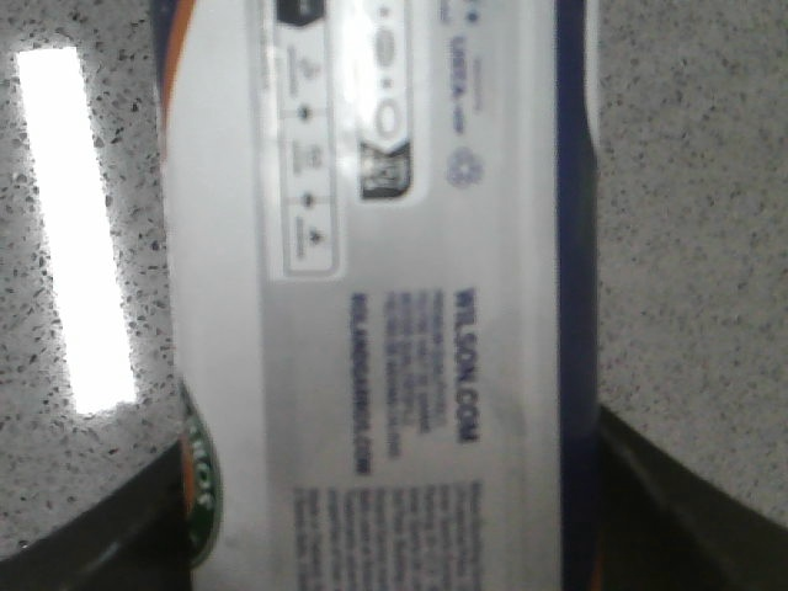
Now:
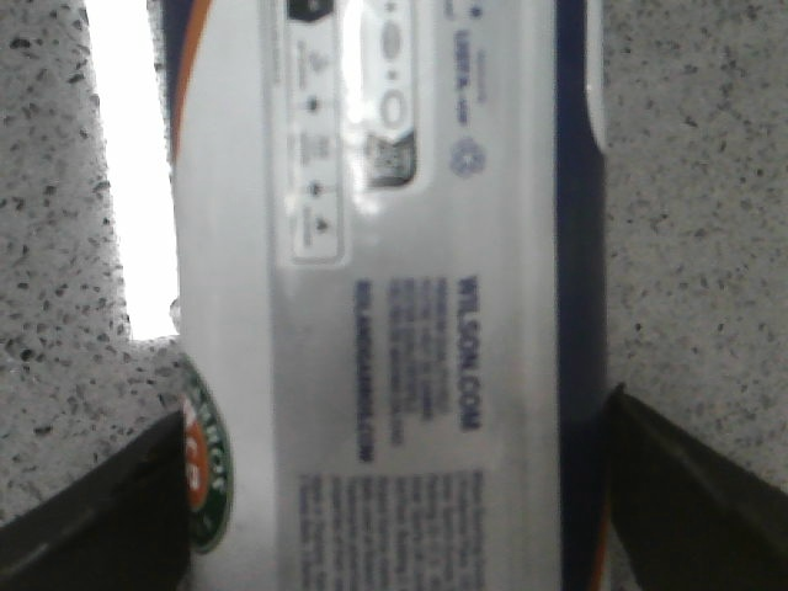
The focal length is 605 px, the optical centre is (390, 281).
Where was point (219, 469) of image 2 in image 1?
moved
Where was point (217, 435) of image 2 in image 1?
moved
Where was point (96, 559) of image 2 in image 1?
on the gripper
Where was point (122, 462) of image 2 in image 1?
on the gripper
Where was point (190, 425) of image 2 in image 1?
on the gripper
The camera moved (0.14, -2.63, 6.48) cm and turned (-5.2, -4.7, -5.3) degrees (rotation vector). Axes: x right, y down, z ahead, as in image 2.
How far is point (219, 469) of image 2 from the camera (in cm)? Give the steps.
Match in image 1: it moved, so can't triangulate
Depth by eye: about 7.9 cm
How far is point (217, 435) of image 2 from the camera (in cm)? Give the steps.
Match in image 1: it moved, so can't triangulate
Depth by eye: about 7.8 cm
